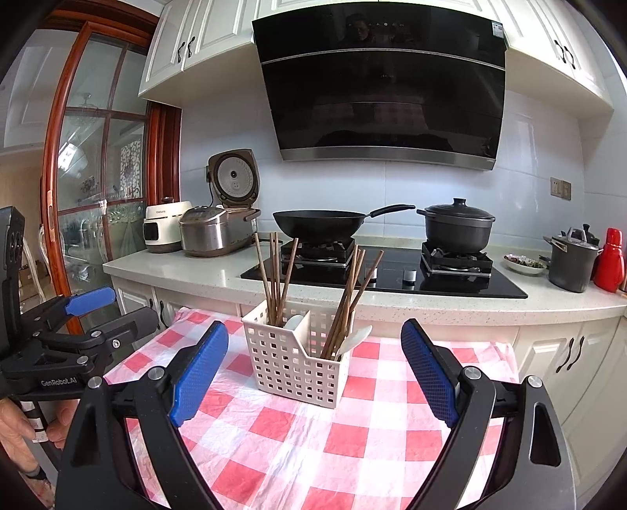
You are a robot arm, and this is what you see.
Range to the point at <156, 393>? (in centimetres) 6.4
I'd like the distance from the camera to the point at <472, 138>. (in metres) 0.687
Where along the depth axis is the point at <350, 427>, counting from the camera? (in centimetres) 29.1
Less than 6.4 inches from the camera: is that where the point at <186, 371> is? Yes
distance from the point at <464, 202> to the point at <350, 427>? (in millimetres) 689
